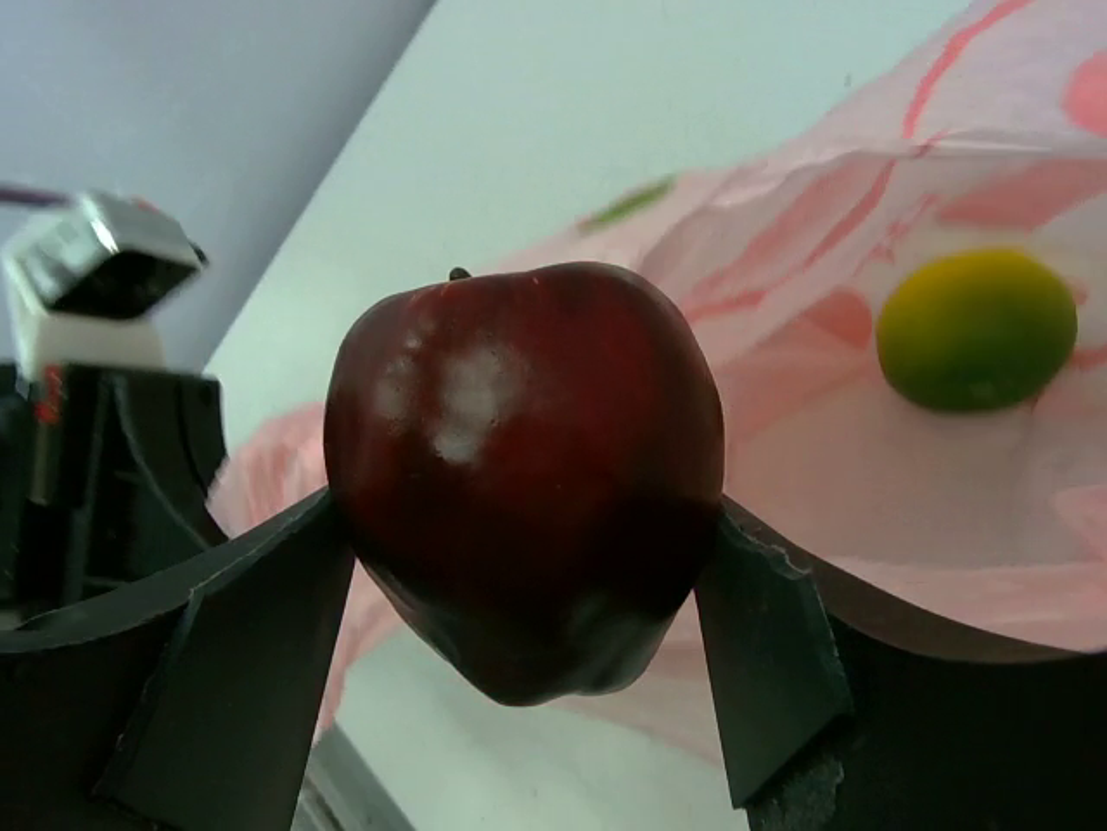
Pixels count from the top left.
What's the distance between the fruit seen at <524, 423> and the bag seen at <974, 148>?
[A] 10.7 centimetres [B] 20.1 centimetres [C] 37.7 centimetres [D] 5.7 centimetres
[C]

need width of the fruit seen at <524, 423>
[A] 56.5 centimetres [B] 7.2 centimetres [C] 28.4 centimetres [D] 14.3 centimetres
[B]

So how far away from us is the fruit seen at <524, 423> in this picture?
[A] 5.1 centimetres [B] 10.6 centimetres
[B]

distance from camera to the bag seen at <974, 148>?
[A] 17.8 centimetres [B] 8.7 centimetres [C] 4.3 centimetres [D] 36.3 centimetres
[D]

